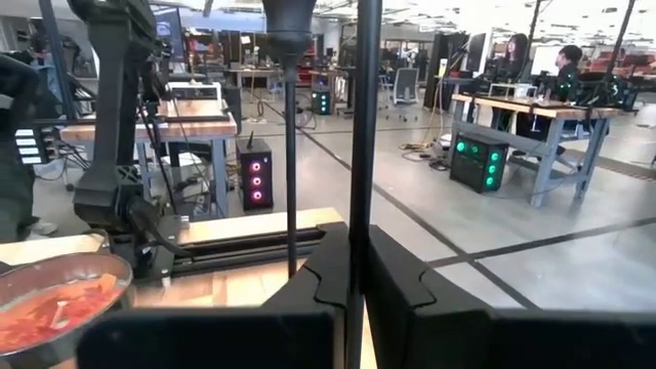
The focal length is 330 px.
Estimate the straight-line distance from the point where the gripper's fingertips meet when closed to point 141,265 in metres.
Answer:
0.52

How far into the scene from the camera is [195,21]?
4.57m

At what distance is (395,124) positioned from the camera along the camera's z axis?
5811mm

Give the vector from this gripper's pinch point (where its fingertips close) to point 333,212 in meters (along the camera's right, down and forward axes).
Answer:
(0.006, 0.050, 0.653)

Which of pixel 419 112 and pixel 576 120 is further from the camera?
pixel 419 112

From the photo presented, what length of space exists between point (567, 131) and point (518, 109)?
1.631 ft

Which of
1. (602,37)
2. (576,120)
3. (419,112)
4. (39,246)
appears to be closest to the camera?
(39,246)

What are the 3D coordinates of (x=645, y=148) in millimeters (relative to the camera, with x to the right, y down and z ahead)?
(4376, -471, 4527)

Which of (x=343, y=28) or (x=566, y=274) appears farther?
(x=343, y=28)

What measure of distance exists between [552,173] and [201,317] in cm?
363.9

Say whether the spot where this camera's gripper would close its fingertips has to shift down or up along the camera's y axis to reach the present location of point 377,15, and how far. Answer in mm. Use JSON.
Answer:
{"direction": "up", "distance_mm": 58}

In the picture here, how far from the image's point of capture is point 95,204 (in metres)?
0.45

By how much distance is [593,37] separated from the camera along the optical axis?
3.43m

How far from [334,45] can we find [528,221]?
4.39m

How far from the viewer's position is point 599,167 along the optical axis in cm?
385.4

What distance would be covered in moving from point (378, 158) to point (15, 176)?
327.4 cm

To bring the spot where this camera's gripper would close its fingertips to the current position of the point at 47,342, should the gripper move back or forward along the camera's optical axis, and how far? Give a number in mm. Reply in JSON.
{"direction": "forward", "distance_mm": 33}

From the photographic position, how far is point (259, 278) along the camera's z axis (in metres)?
0.54

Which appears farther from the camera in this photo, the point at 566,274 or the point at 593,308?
the point at 566,274

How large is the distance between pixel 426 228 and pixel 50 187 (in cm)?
319.3

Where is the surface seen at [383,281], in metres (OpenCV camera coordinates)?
(0.013, 0.022, 0.075)

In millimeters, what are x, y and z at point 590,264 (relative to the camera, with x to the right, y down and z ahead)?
(1687, 525, 2099)

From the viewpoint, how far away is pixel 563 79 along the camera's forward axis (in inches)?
114.61

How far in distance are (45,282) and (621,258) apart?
2.92 meters

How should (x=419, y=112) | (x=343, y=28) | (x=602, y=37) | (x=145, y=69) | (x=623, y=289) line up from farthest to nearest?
1. (x=419, y=112)
2. (x=343, y=28)
3. (x=602, y=37)
4. (x=623, y=289)
5. (x=145, y=69)

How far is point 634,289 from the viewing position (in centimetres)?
188.2

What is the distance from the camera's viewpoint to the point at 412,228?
248.5cm
